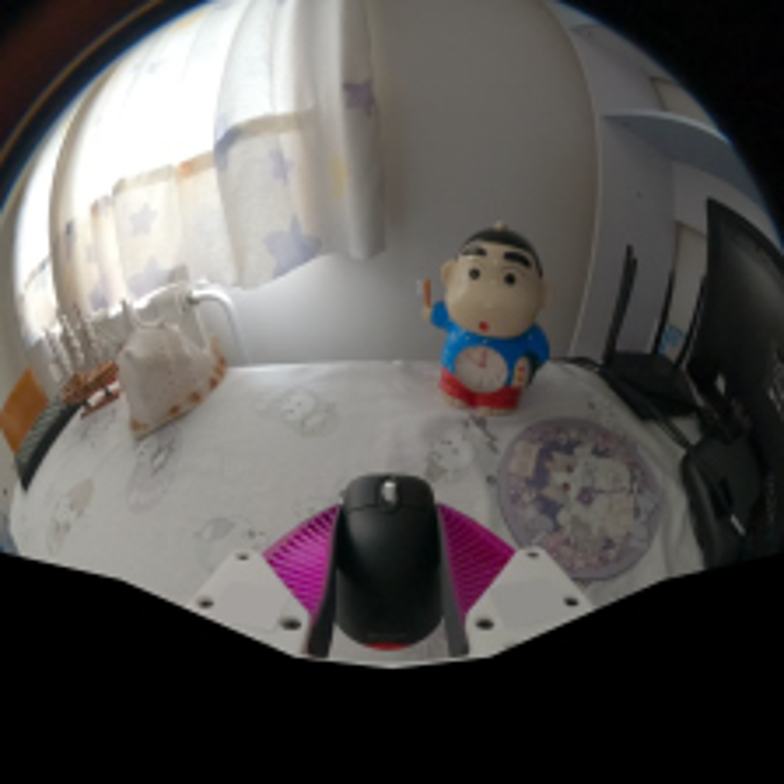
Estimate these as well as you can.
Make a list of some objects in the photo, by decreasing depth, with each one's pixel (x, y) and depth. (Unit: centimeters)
1. cartoon boy figurine: [495, 292]; 28.0 cm
2. round purple floral mat: [579, 491]; 27.9 cm

